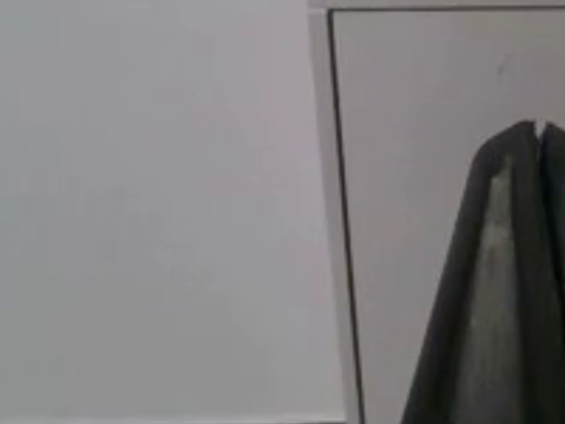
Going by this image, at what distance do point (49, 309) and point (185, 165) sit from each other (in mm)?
240

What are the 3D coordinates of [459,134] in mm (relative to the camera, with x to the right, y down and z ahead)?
(89, -39, 461)

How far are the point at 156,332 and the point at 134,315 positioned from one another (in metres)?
0.031

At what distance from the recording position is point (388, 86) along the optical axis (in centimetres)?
44.5

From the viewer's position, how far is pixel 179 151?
0.840 meters

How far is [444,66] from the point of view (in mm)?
436

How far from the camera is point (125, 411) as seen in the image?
42.60 inches

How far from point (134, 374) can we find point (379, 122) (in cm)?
65.2

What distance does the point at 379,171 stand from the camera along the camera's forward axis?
1.569ft

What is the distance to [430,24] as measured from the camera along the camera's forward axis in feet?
1.386

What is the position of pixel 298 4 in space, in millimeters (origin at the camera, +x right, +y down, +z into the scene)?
(14, -162, 734)

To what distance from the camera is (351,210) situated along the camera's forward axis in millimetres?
495

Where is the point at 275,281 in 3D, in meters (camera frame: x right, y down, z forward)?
(-0.003, 0.068, 0.935)

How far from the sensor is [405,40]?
1.409ft

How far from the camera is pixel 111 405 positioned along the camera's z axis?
1.076 m

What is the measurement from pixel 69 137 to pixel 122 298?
19.5 cm
